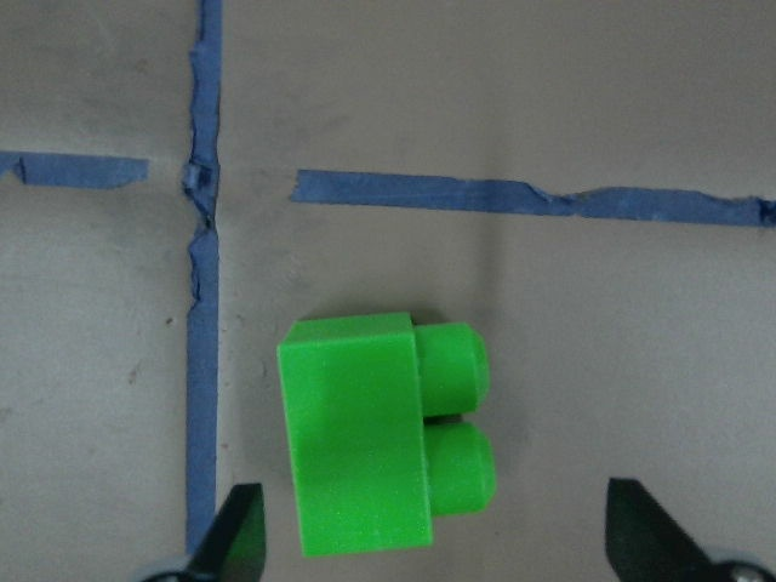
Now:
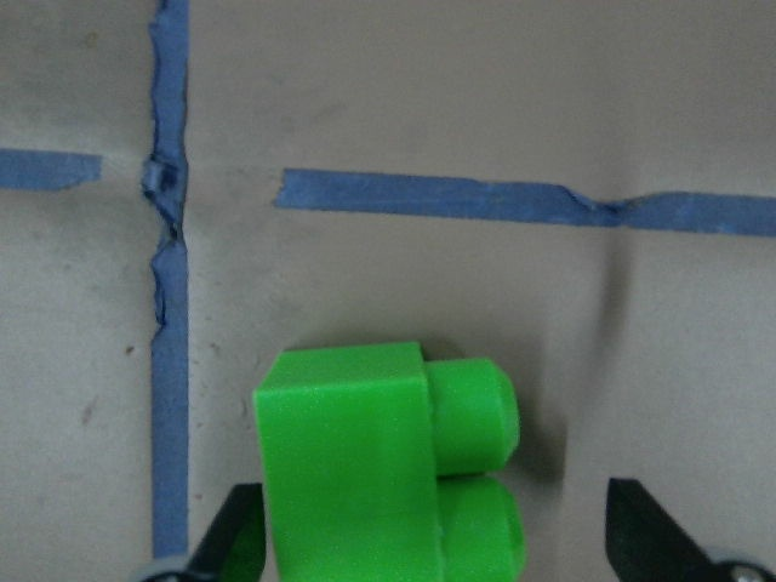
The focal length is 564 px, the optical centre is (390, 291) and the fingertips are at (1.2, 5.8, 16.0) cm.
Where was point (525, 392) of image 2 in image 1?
[497, 353]
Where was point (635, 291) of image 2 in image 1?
[586, 269]
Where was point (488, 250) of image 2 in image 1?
[465, 235]
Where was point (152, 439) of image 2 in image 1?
[187, 396]
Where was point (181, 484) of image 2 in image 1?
[210, 435]
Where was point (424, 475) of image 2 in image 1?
[413, 415]
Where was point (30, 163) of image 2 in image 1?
[89, 166]
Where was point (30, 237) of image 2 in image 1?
[88, 227]
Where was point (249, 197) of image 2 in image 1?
[269, 193]
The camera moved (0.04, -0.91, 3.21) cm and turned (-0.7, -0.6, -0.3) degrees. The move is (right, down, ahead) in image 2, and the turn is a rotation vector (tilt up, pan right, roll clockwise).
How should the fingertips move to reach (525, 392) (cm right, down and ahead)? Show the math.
In image 1: (497, 353)
Lens distortion: small
With the camera's turn undone = (497, 353) rotated by (0.7, 0.6, 0.3) degrees = (503, 347)
Disparity in y = 347 - 392 = -45 px
Pixels from centre = 347 - 291 = 56 px
Depth = (focal length × move down - pixels from centre × move ahead) / disparity = (564 × (-0.91) - 56 × 3.21) / (-45) = (-513.24 - 179.76) / (-45) = -693 / (-45) = 15.4 cm
Right of the camera = (x - centre x) × depth / focal length = (525 - 390) × 15.4 / 564 = 3.7 cm
Down from the camera = (y - centre y) × depth / focal length = (392 - 291) × 15.4 / 564 = 2.8 cm
From the fingertips = (right, down, depth) - fingertips = (3.7, 2.8, 15.4) - (1.2, 5.8, 16.0) = (2.5, -3.0, -0.6) cm
Would closing now pinch that exact spot? no
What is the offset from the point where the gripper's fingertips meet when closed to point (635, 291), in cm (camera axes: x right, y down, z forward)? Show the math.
In image 1: (586, 269)
Lens distortion: small
With the camera's turn undone = (586, 269) rotated by (0.7, 0.6, 0.3) degrees = (593, 263)
Disparity in x = 593 - 635 = -42 px
Pixels from centre = 593 - 390 = 203 px
Depth = (focal length × move right - pixels from centre × move ahead) / disparity = (564 × 0.04 - 203 × 3.21) / (-42) = (22.56 - 651.63) / (-42) = -629.07 / (-42) = 15.0 cm
Right of the camera = (x - centre x) × depth / focal length = (635 - 390) × 15.0 / 564 = 6.5 cm
Down from the camera = (y - centre y) × depth / focal length = (291 - 291) × 15.0 / 564 = 0.0 cm
From the fingertips = (right, down, depth) - fingertips = (6.5, 0.0, 15.0) - (1.2, 5.8, 16.0) = (5.3, -5.8, -1.0) cm
Would closing now pinch that exact spot? no
